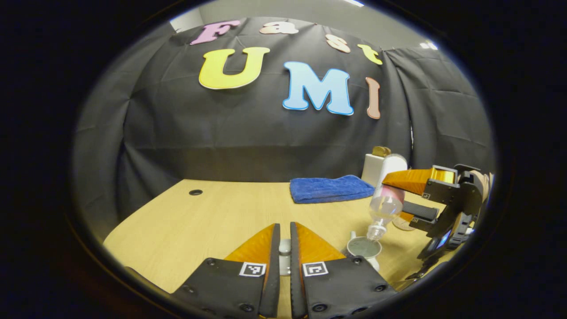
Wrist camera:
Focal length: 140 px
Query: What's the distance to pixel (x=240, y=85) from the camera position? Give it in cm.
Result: 54.7cm
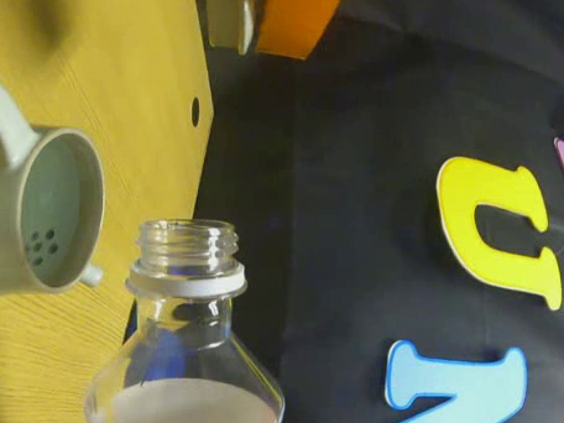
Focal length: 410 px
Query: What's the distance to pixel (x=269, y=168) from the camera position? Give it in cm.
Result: 69.2cm
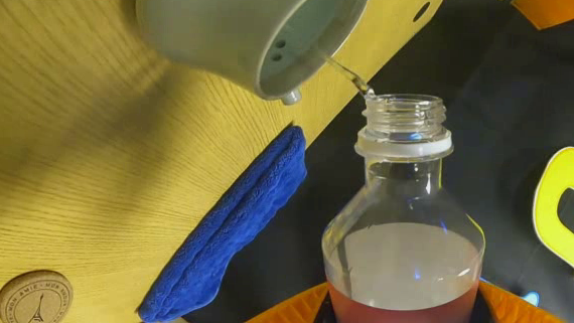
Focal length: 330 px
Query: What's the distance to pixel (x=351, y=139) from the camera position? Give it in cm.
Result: 57.4cm
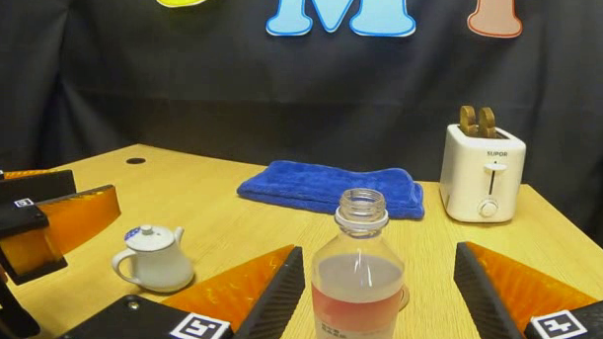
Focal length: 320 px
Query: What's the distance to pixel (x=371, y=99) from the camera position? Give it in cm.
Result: 63.5cm
